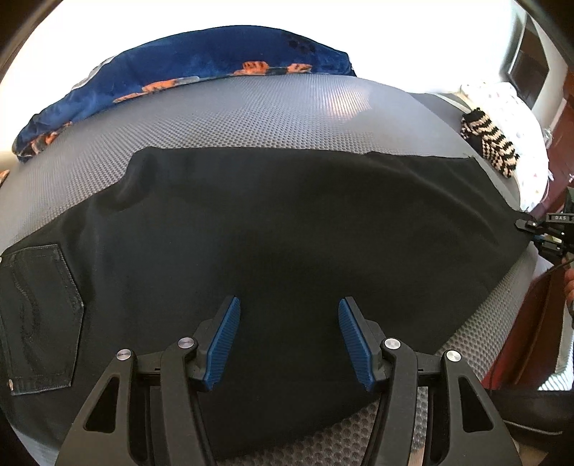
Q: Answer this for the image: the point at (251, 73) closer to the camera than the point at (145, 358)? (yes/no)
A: No.
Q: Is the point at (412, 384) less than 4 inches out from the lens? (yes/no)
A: Yes.
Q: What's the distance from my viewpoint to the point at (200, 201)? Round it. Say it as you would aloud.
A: Six inches.
